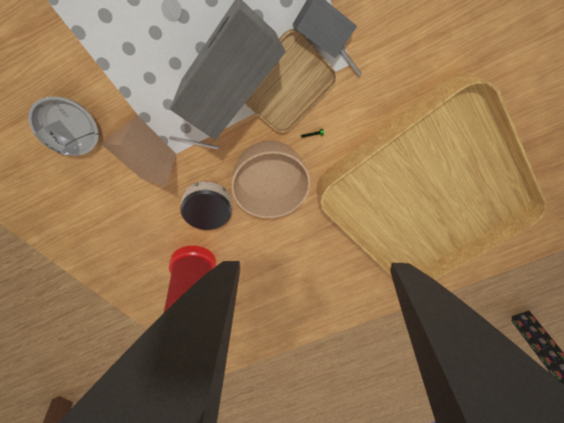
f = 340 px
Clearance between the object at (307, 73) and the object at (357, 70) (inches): 0.7
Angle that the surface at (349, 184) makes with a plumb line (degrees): 90
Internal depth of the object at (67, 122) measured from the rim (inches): 0.7
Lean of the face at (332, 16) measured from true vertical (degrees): 90
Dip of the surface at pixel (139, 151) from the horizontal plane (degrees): 90
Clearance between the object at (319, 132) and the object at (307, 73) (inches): 0.9
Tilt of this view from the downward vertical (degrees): 38
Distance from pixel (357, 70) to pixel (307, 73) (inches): 2.8
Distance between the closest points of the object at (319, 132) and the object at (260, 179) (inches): 0.9
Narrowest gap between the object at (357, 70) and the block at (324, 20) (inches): 0.4
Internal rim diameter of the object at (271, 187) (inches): 4.6
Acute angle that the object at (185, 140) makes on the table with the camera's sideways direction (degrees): 17
